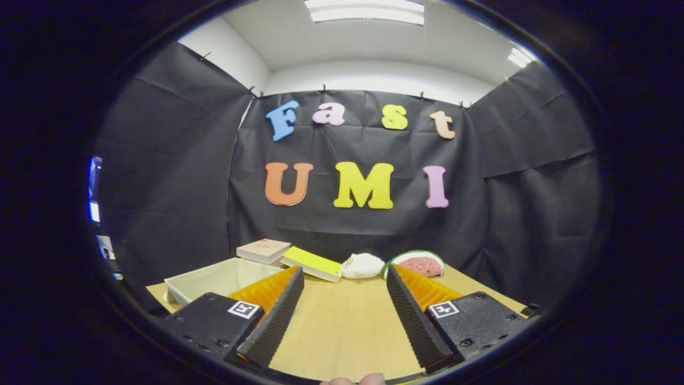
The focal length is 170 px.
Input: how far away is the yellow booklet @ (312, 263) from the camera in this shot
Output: 0.443 m
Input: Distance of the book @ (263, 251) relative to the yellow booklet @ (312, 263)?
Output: 0.173 m
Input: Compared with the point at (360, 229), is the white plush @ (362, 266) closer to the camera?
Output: yep
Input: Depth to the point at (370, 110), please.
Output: 0.707 m
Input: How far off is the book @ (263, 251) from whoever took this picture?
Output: 0.476 m
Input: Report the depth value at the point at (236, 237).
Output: 0.684 m
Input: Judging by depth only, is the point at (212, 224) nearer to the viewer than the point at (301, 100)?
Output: yep
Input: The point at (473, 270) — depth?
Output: 0.610 m
